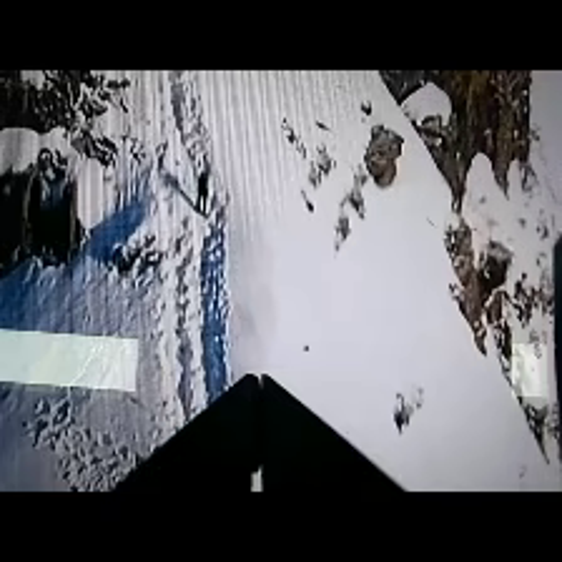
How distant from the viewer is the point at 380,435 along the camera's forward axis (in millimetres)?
286

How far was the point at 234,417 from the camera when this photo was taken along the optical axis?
13.3 centimetres

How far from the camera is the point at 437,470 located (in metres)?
0.288

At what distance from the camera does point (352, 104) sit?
0.284 m

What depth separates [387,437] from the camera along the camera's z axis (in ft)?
0.938

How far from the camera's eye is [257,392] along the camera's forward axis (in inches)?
5.93
